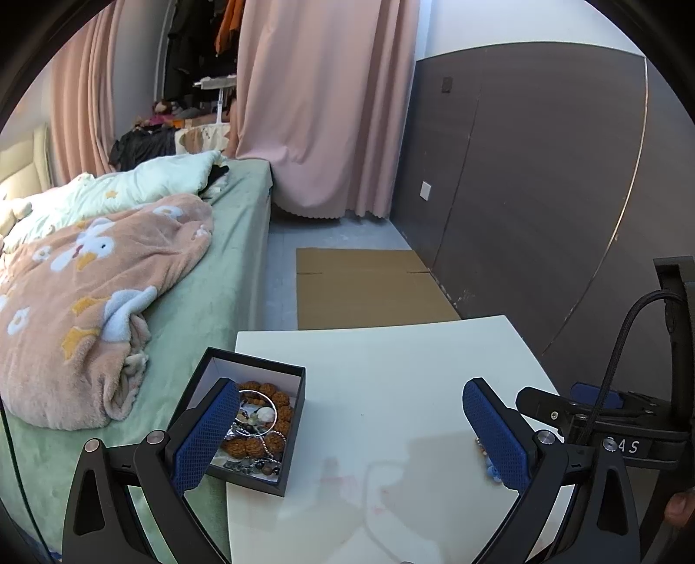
What distance is the dark panelled wall at (543, 195) from the camera at?
A. 61 cm
B. 8 cm
C. 16 cm
D. 31 cm
=> A
What's the depth of the bed at (208, 278) in this frame?
A. 29 cm
B. 43 cm
C. 20 cm
D. 14 cm
=> B
From the camera's point of view, is the black jewelry box at (249, 427) or point (414, 129) farther away?
A. the black jewelry box at (249, 427)
B. point (414, 129)
=> B
Pick the farther one: point (505, 173) or point (336, 473).
A. point (505, 173)
B. point (336, 473)
=> A
Order point (448, 271) and point (121, 250) by distance to the camera: which is closest?
A. point (448, 271)
B. point (121, 250)
=> B
Give me the depth of point (175, 274).
A. 24 cm
B. 14 cm
C. 9 cm
D. 39 cm
=> D
What distance is point (458, 264) from the camera at?
A. 17 cm
B. 59 cm
C. 110 cm
D. 31 cm
=> C
Calculate the distance from the black jewelry box at (249, 427) to the bed at (208, 278).
A. 60 cm
B. 30 cm
C. 117 cm
=> B
